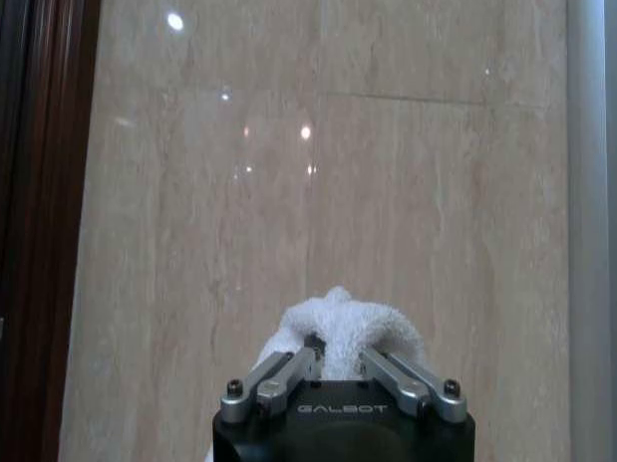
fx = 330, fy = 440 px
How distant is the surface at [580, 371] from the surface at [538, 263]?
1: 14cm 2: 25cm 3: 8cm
3: 8cm
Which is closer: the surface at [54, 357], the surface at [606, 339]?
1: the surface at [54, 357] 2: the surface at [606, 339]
2: the surface at [606, 339]
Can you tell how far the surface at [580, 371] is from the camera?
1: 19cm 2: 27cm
2: 27cm
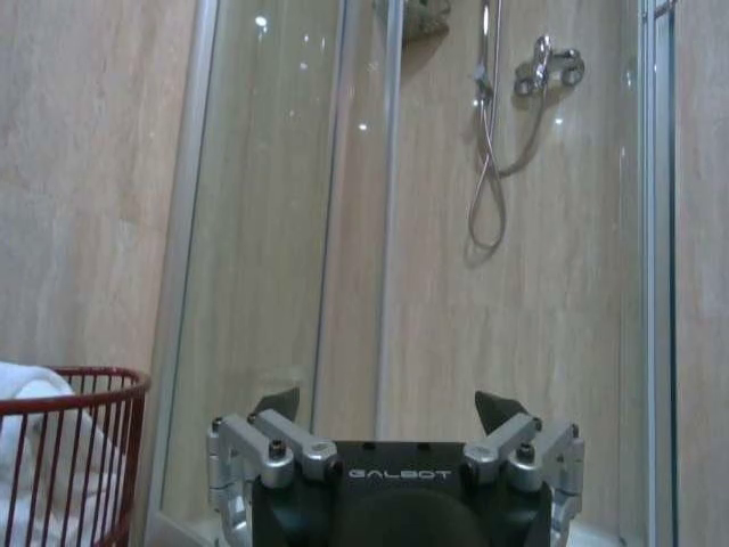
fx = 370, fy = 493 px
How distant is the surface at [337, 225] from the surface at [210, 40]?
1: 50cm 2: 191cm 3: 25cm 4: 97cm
1: 50cm
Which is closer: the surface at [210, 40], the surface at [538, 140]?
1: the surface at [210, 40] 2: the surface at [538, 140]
1: the surface at [210, 40]
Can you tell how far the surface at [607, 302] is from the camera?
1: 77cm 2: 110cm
2: 110cm
